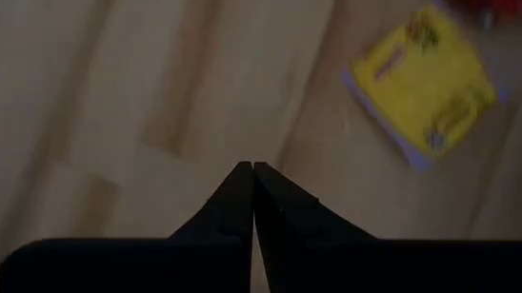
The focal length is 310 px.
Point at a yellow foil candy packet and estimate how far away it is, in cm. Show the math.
Pixel: (420, 83)
Edges: (387, 37), (466, 134)
Size in pixels = sqrt((466 - 387)^2 + (134 - 37)^2) = 125 px
Real size: about 7.8 cm
Depth = focal length * real size / size in pixels = 310 * 7.8 / 125 = 19.3 cm
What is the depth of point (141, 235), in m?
0.208
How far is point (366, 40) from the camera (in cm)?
20.8
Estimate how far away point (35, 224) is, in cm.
20.8
